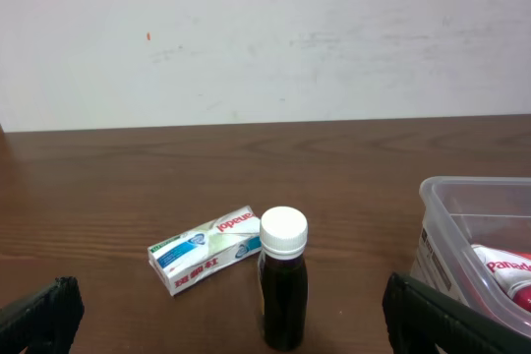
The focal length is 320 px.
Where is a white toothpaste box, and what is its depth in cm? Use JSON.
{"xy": [195, 254], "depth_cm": 28.9}
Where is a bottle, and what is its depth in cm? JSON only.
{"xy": [282, 271], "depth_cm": 19.9}
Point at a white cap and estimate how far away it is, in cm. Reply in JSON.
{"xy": [284, 222], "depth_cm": 19.7}
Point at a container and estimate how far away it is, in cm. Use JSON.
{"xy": [481, 209], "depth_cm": 25.0}
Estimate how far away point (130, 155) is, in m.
0.547
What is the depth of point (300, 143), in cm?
53.5
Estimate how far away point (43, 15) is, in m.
0.554
